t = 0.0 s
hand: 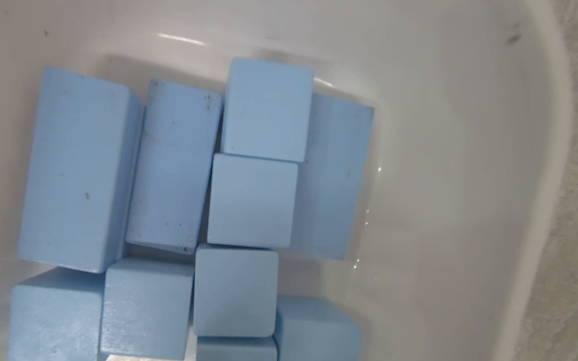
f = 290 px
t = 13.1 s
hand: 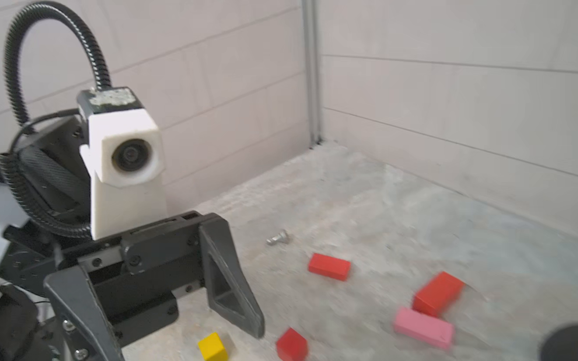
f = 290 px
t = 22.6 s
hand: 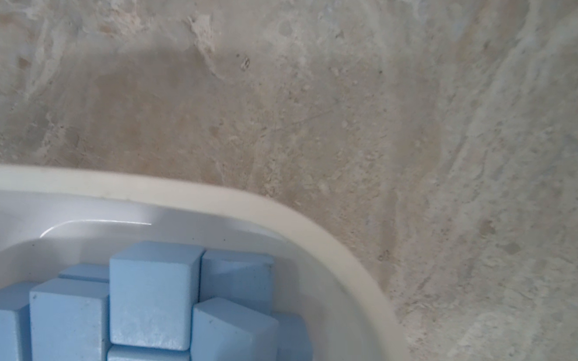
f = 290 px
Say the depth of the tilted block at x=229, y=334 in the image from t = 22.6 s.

8.8 centimeters

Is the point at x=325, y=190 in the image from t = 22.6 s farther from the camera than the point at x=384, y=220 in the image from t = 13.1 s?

No

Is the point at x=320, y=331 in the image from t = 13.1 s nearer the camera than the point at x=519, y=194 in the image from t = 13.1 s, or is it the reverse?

The point at x=320, y=331 in the image from t = 13.1 s

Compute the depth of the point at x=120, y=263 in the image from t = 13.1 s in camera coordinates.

18.7 centimeters

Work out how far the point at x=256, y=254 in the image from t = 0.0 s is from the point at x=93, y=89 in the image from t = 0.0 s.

7.7 centimeters

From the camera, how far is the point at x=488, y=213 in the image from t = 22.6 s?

14.0 centimeters

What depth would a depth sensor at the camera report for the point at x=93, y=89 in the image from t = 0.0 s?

9.4 centimeters

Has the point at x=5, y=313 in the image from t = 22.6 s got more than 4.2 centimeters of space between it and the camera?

Yes

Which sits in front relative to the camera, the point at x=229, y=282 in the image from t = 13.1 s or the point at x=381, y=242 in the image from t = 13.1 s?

The point at x=229, y=282 in the image from t = 13.1 s

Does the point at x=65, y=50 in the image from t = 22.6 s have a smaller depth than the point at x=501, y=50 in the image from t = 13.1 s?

Yes

